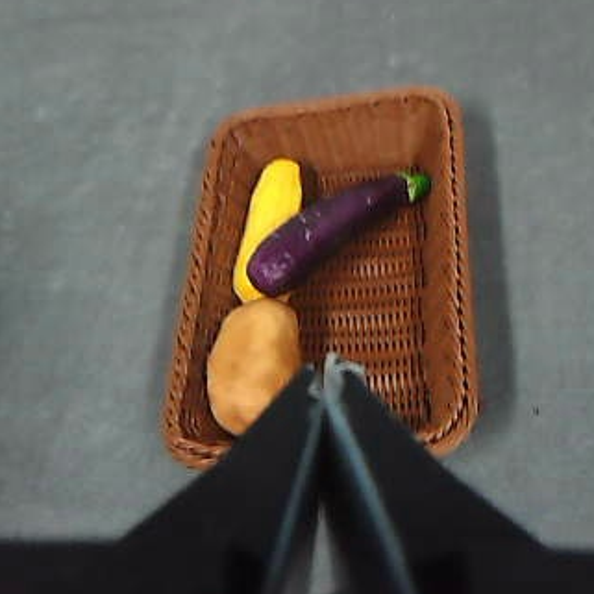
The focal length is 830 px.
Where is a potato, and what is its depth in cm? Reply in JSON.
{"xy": [254, 365], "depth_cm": 50.4}
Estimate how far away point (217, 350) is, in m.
0.515
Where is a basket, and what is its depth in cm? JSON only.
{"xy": [450, 261], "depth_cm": 52.9}
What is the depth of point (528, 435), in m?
0.523
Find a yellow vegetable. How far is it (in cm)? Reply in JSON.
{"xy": [267, 222], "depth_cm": 56.9}
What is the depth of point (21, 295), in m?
0.667
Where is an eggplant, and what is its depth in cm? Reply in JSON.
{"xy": [332, 232], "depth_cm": 55.3}
